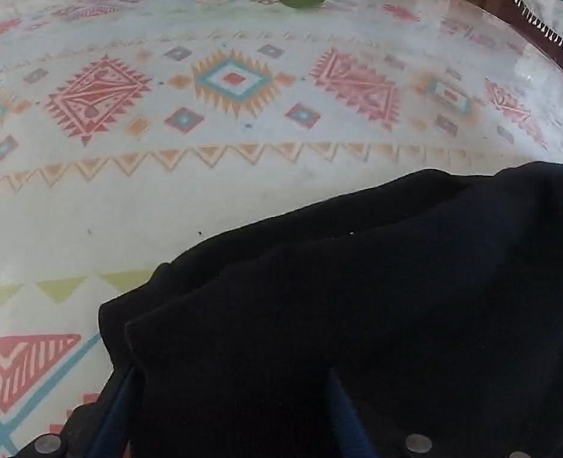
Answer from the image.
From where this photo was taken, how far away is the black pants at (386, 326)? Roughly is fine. 13cm
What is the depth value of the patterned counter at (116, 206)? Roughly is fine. 16cm
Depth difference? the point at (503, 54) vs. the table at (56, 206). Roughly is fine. 28cm
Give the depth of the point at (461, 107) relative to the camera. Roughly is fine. 28cm
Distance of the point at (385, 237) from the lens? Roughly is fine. 14cm
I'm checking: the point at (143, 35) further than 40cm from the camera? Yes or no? no
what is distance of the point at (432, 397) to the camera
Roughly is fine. 12cm
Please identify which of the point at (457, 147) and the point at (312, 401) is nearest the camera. the point at (312, 401)
